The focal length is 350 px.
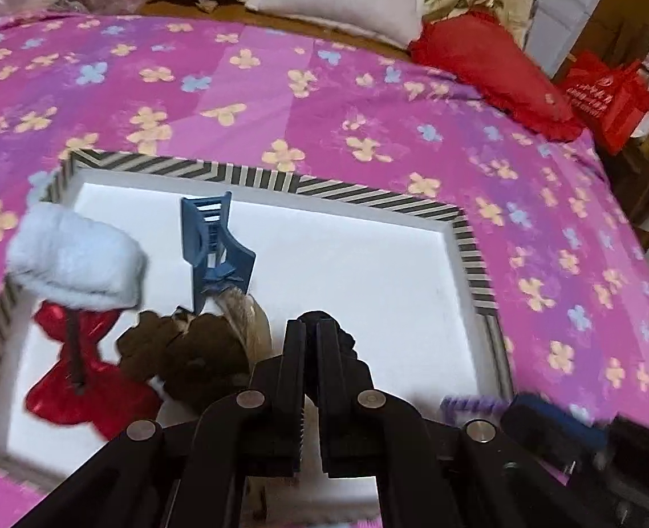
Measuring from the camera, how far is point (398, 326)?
0.822 feet

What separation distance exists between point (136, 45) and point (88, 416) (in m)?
0.460

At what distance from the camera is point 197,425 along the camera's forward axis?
71 mm

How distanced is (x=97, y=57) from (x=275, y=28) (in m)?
0.375

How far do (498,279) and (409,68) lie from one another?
37.3cm

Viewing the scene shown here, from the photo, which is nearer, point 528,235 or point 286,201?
point 286,201

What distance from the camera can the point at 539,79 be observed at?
0.570m

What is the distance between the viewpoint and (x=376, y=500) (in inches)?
7.03

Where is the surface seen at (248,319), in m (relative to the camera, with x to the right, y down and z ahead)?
(-0.042, 0.031, 0.191)

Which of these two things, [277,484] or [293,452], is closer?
[293,452]

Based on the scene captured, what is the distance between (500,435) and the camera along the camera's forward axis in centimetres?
6.5

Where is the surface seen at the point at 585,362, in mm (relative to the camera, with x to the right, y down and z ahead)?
(279, 110, 289)

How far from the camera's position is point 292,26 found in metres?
0.598

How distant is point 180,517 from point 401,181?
342 mm

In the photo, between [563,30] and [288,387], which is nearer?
[288,387]

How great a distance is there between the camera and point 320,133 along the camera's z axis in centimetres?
34.6

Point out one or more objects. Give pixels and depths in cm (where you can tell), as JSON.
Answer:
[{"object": "white fluffy clip", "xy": [75, 259], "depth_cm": 16.0}, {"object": "striped-rim white tray", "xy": [369, 193], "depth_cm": 27.0}, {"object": "black bead bracelet", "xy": [347, 342]}, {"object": "brown bow", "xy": [193, 347], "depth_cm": 17.4}, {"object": "red bow", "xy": [78, 382], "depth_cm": 14.8}, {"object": "red cushion", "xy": [489, 68], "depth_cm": 57.0}]

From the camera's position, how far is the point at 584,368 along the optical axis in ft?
0.931
